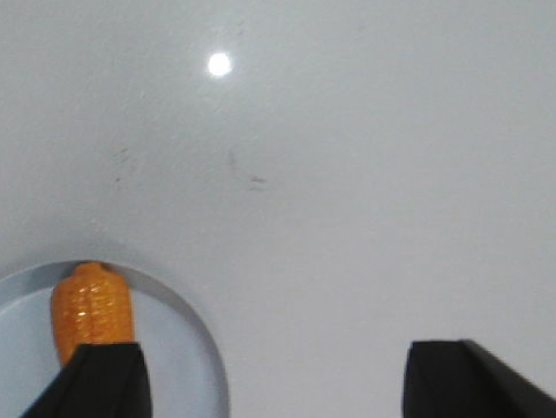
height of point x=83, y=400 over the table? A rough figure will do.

Its height is 27 cm.

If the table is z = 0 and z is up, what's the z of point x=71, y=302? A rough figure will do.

Its height is 4 cm.

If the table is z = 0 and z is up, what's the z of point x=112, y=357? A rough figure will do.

Its height is 26 cm.

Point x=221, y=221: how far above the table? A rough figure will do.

Its height is 0 cm.

